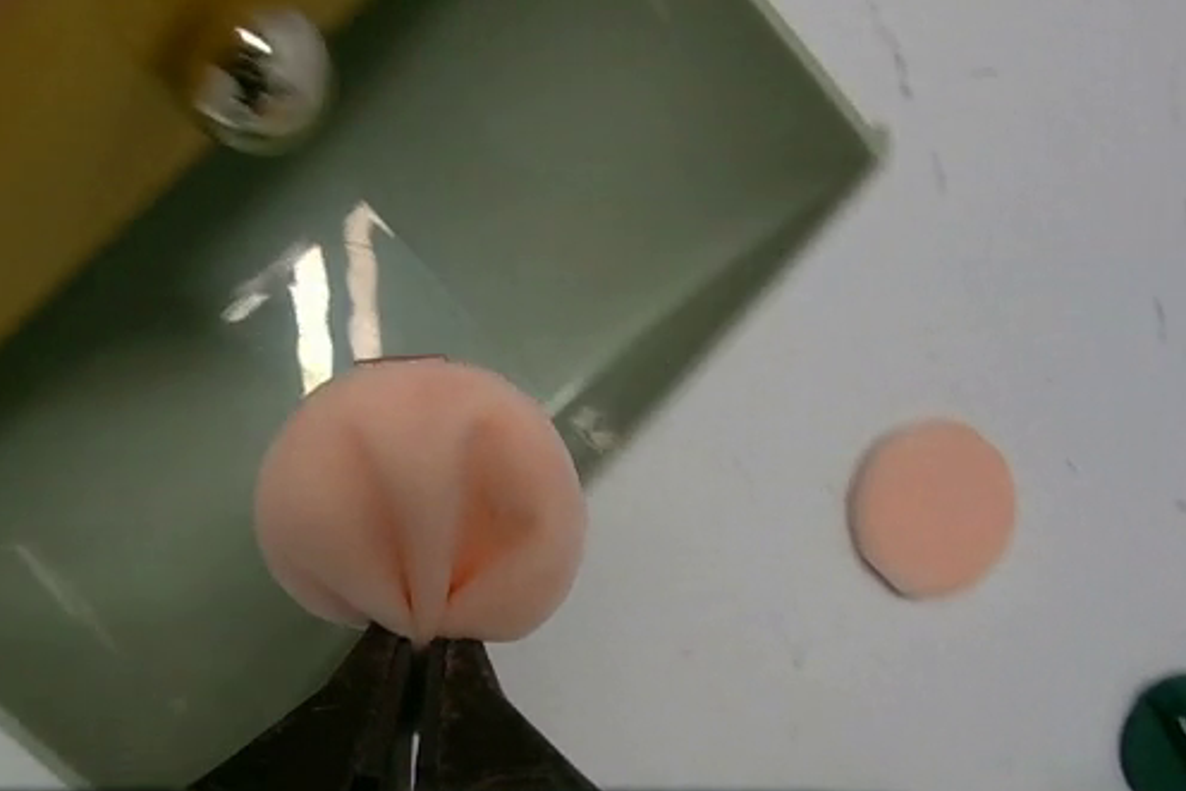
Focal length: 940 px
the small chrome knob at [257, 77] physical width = 2 cm
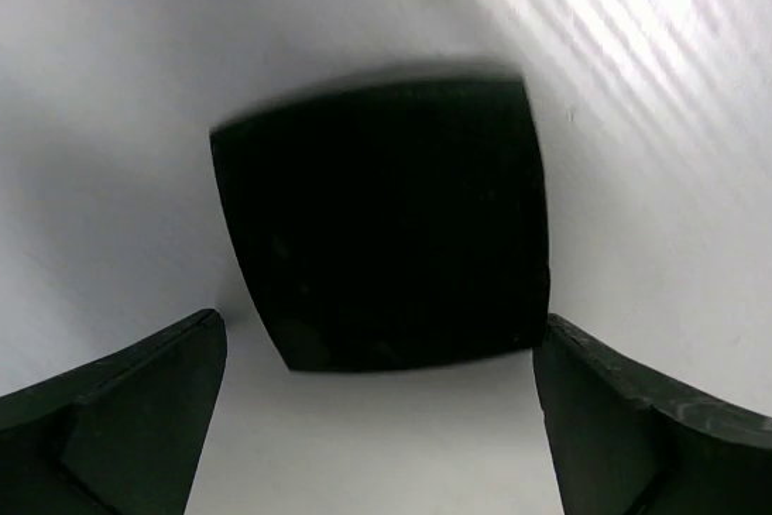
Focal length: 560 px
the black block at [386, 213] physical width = 7 cm
